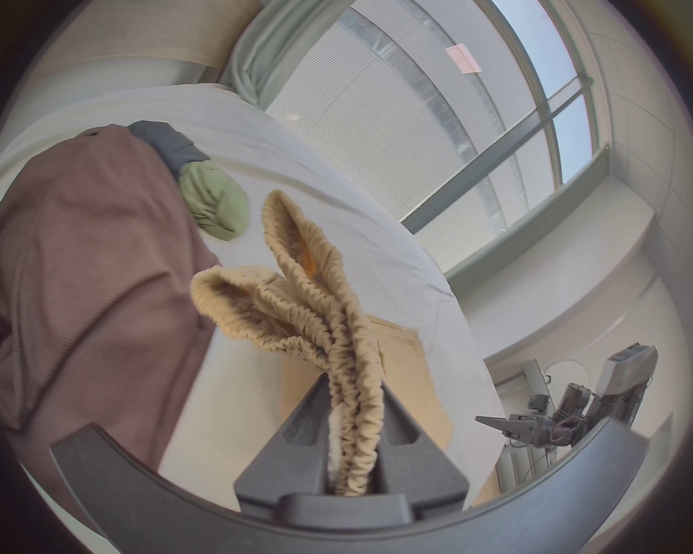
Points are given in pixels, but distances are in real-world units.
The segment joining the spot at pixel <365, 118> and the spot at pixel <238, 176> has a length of 40 inches.
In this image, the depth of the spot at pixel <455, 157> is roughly 43 inches.
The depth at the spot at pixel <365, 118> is 35 inches.
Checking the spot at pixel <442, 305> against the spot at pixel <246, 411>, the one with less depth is the spot at pixel <246, 411>.
